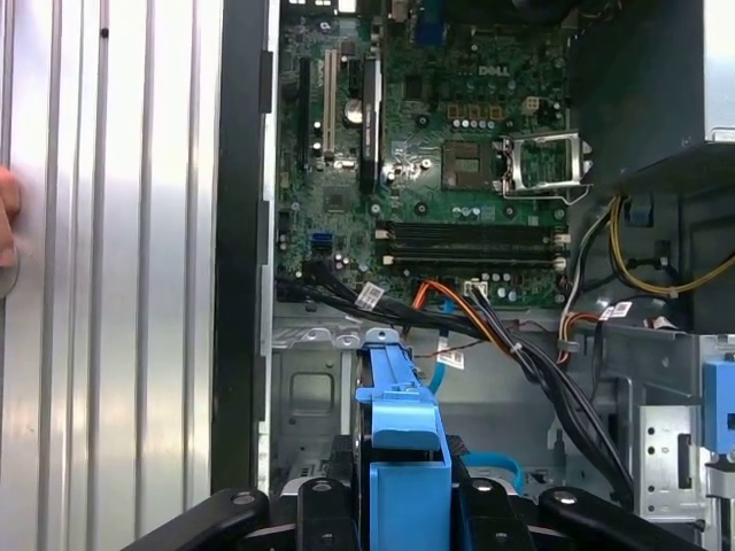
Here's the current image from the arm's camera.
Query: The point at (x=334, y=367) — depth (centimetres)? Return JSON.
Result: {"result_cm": 38.9}
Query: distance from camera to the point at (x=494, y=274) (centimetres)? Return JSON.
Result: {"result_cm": 37.0}
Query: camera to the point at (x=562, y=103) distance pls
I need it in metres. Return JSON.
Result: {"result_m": 0.388}
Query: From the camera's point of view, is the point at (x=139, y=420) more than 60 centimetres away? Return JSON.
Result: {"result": false}
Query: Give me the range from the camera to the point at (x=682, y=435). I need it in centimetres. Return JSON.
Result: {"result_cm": 23.7}
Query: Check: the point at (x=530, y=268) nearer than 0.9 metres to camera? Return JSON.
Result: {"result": true}
